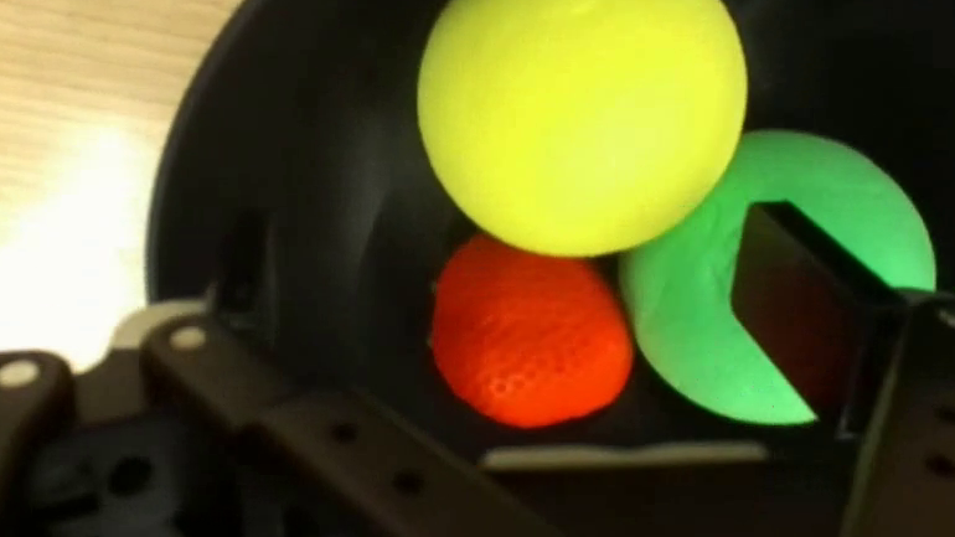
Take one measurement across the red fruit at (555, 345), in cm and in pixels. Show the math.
True size ≈ 4.4 cm
Endpoints: (433, 314), (633, 365)
Size in the image = √((633 − 433)² + (365 − 314)²) = 206 px
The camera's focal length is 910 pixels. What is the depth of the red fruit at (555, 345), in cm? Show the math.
Distance from the camera = focal length × true size / size in the image = 910 × 4.4 / 206 = 19.4 cm
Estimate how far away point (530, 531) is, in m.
0.078
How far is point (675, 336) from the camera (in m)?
0.182
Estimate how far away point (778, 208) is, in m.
0.158
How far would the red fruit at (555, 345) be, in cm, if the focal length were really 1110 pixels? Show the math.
Distance from the camera = focal length × true size / size in the image = 1110 × 4.4 / 206 = 23.7 cm
